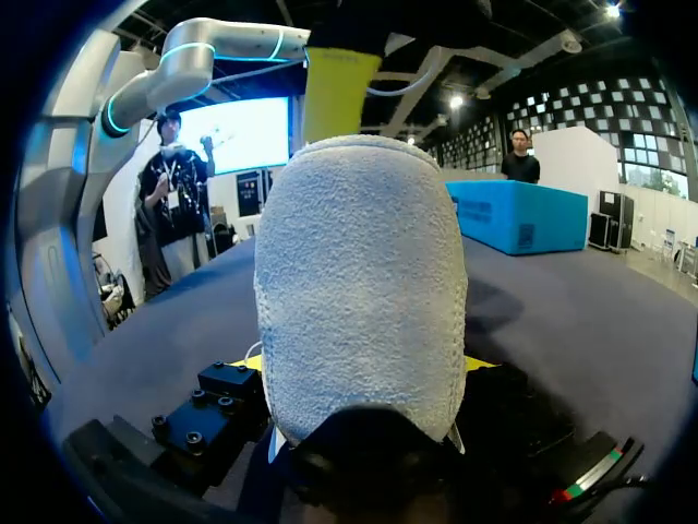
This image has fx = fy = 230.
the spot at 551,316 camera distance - 6.9 in
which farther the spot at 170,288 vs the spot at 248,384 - The spot at 170,288
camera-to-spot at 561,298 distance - 8.0 in
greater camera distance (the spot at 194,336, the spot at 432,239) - The spot at 194,336
